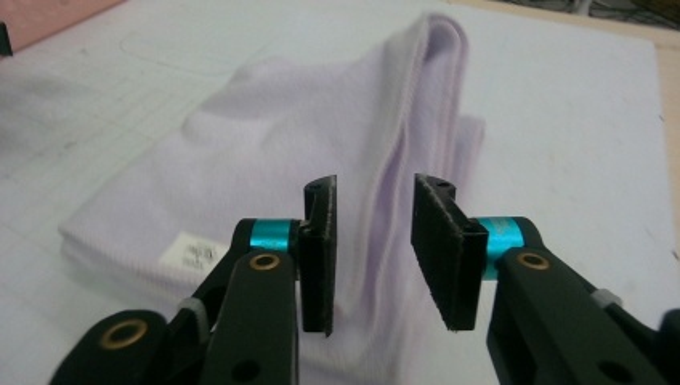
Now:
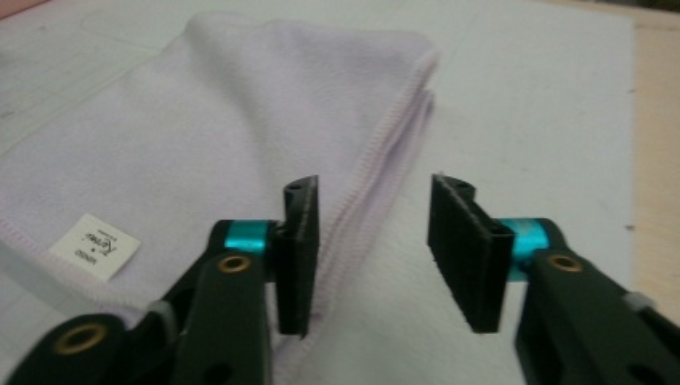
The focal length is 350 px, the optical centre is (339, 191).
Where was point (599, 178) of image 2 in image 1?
[640, 206]
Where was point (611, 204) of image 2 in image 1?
[655, 231]
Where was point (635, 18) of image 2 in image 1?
[652, 37]
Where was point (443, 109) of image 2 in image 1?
[489, 138]
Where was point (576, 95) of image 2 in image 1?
[610, 122]
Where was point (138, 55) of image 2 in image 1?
[185, 80]
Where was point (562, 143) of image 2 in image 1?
[602, 171]
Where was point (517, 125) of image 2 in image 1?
[559, 154]
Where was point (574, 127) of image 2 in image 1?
[612, 155]
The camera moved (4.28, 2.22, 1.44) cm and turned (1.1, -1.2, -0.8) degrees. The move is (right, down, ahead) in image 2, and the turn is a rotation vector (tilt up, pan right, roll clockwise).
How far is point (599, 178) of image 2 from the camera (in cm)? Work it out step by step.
Same point in image 1: (640, 206)
Lens distortion: small
With the camera's turn undone = (640, 206) rotated by (-1.1, 1.2, 0.8) degrees = (653, 217)
Shift in x = 653 - 599 = 54 px
Pixels from centre = 653 - 339 = 314 px
Depth = (focal length * move right - pixels from centre * move ahead) / shift = (350 * 4.28 - 314 * 1.44) / 54 = (1498 - 452.16) / 54 = 1045.84 / 54 = 19.4 cm
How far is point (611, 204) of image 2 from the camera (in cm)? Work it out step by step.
Same point in image 1: (655, 231)
Lens distortion: small
With the camera's turn undone = (655, 231) rotated by (-1.1, 1.2, 0.8) degrees = (669, 243)
Shift in x = 669 - 611 = 58 px
Pixels from centre = 669 - 339 = 330 px
Depth = (focal length * move right - pixels from centre * move ahead) / shift = (350 * 4.28 - 330 * 1.44) / 58 = (1498 - 475.2) / 58 = 1022.8 / 58 = 17.6 cm
